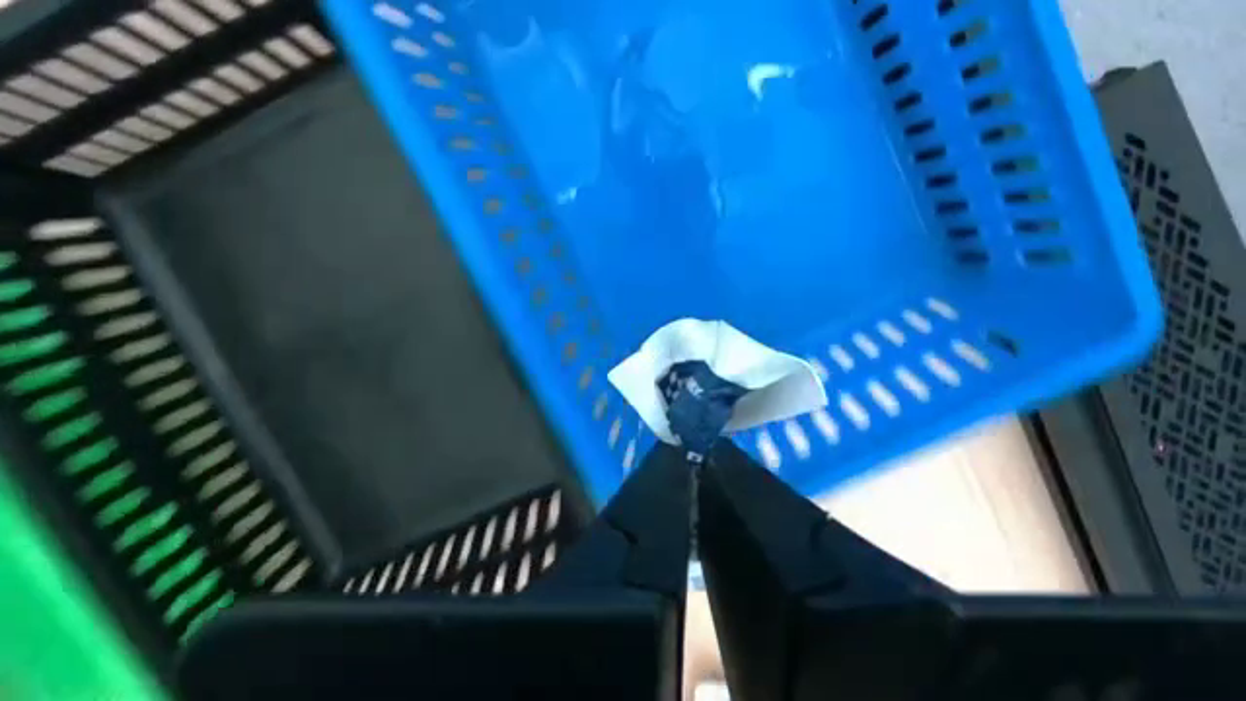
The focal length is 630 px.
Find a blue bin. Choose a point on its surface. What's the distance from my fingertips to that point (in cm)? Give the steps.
Where the fingertips would meet: pixel (688, 461), depth ≈ 10.9 cm
Blue bin: pixel (779, 176), depth ≈ 16.4 cm
Ahead = object depth - fingertip depth = 16.4 - 10.9 = 5.5 cm
Right of the fingertips ≈ 2.9 cm
Down from the fingertips ≈ -6.5 cm
Straight-line distance = √(ahead² + right² + down²) = √(5.5² + 2.9² + (-6.5)²) = 9.0 cm
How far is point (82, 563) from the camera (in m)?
0.138
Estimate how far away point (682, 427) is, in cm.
10.1
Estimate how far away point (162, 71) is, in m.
0.137
